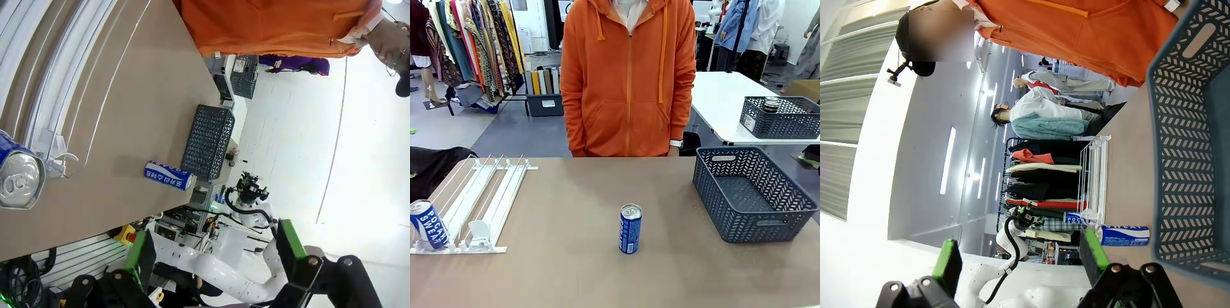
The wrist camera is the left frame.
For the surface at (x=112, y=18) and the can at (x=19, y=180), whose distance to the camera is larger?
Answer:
The surface at (x=112, y=18).
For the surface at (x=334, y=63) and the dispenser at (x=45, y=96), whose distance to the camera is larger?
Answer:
The surface at (x=334, y=63).
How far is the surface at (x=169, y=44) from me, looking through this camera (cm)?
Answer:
54.6 cm.
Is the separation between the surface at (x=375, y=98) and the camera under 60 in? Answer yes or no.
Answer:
No.
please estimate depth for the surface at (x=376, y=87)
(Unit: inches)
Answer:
132.8 in.
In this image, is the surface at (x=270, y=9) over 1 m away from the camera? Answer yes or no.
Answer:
No.
